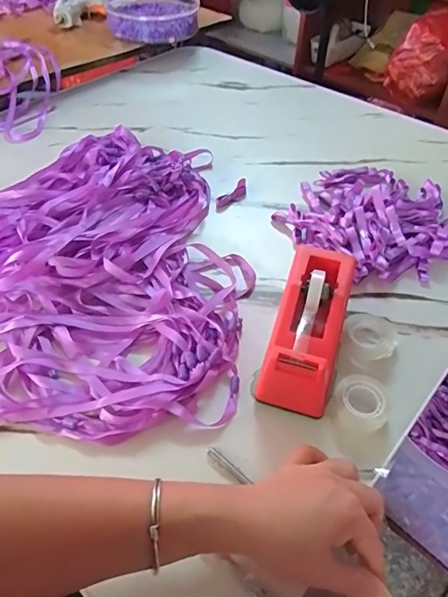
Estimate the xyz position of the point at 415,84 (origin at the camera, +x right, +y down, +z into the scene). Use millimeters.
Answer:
(644, -720, 1467)

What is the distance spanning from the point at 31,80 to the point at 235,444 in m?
0.744

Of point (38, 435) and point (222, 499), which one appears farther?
point (38, 435)

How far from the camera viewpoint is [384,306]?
47.5 cm

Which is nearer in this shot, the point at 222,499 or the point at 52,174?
the point at 222,499

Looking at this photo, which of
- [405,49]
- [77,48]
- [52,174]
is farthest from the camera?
[405,49]

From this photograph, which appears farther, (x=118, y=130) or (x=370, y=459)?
(x=118, y=130)

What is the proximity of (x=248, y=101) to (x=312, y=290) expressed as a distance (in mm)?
574

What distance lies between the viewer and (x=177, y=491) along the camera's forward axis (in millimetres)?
269

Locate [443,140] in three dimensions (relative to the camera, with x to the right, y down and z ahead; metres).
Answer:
(0.360, -0.259, 0.716)

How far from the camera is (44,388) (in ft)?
1.293

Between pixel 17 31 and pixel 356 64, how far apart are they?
49.85 inches

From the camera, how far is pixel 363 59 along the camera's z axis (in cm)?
171.9

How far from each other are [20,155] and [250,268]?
0.480 metres

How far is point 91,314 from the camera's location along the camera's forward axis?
45.2 cm

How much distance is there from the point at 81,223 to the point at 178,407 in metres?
0.275

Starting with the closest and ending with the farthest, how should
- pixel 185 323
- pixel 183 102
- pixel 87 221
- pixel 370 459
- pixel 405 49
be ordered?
pixel 370 459
pixel 185 323
pixel 87 221
pixel 183 102
pixel 405 49

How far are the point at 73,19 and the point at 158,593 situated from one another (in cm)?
110.9

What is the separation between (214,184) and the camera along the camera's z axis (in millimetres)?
617

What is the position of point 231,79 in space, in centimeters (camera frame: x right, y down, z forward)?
(1.5, -44.1, 87.7)

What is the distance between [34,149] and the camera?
0.734m

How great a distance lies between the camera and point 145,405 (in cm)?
36.7

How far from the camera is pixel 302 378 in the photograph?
0.347 m
